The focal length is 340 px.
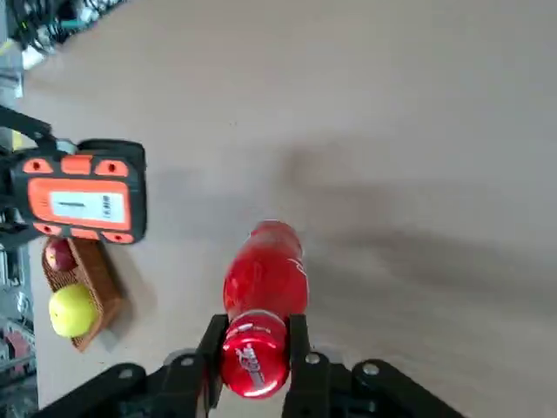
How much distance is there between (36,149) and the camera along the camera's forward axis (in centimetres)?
24.3

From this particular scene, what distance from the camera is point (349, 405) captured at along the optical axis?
98 mm

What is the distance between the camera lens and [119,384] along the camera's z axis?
3.82 inches

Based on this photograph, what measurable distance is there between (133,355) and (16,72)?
949 millimetres

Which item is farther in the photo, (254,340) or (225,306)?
(225,306)

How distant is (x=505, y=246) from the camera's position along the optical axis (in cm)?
32.1

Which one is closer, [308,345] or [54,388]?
[308,345]

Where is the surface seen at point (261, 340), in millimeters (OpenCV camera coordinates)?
(-7, 48, 124)

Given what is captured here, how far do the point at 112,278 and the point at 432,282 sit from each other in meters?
0.675

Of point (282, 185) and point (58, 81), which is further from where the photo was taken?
point (58, 81)

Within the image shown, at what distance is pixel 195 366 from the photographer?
10.6 centimetres

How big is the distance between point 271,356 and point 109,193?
0.163m

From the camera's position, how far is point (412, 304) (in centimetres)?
37.4

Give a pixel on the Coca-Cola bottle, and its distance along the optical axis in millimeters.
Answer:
(265, 274), 174 millimeters

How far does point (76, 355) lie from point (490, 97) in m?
1.062

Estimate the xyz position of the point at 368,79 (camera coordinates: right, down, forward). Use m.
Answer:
(0.104, -0.153, 0.393)

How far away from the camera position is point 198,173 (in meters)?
0.573

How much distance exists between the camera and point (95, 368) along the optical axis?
2.720 ft
